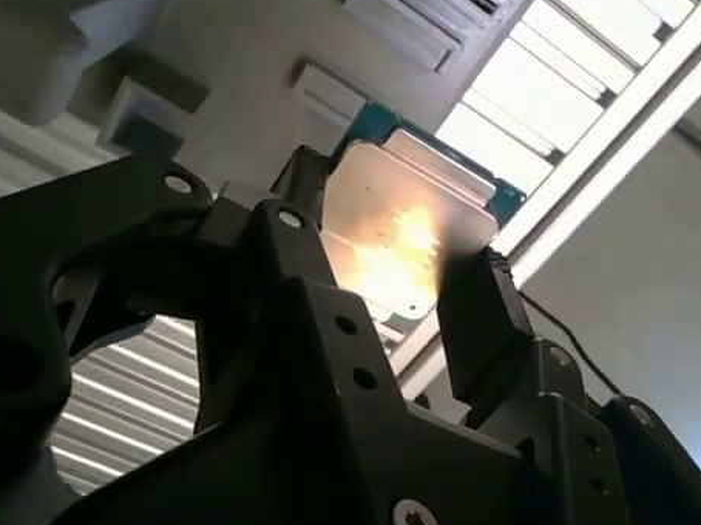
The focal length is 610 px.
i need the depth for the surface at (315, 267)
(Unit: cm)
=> About 9.7 cm from the camera.
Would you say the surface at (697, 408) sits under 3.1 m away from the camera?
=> Yes.
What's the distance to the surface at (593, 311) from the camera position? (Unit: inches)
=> 55.6 in from the camera.
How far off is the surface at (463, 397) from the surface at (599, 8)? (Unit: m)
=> Close to 0.241 m.
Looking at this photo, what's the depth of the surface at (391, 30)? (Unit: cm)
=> It's roughly 28.7 cm from the lens.
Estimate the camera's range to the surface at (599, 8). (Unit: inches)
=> Its depth is about 11.4 in.
